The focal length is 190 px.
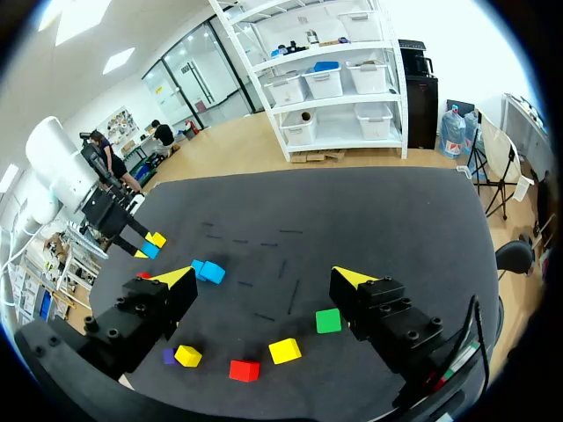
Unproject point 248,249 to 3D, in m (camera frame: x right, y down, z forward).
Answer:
(-0.041, 0.086, 0.353)

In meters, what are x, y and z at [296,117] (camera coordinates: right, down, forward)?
(0.233, -0.776, 1.509)

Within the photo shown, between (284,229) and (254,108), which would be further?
(254,108)

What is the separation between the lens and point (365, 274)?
0.235 meters

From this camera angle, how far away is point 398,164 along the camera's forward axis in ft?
4.008

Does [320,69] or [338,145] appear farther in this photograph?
[338,145]

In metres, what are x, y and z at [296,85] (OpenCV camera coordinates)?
(0.203, -0.890, 1.171)

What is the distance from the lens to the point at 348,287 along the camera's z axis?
8.1cm

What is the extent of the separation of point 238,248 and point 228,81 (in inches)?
143.38

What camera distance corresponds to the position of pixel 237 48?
1.061 m

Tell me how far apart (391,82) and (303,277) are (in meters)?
1.665

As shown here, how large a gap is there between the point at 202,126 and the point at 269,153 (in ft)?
8.895

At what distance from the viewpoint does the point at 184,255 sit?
408mm

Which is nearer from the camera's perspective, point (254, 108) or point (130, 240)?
point (130, 240)

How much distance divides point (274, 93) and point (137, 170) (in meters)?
3.301

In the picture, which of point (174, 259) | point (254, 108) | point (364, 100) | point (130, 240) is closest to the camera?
point (174, 259)

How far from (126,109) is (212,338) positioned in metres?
4.677

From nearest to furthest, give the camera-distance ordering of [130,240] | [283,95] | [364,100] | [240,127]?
[130,240] < [364,100] < [283,95] < [240,127]

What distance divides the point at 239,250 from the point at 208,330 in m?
0.171

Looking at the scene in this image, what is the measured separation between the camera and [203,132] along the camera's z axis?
3.836 m

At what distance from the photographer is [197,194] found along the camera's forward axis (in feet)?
1.871

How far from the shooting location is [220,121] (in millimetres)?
3702

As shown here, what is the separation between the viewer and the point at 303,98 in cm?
126.4
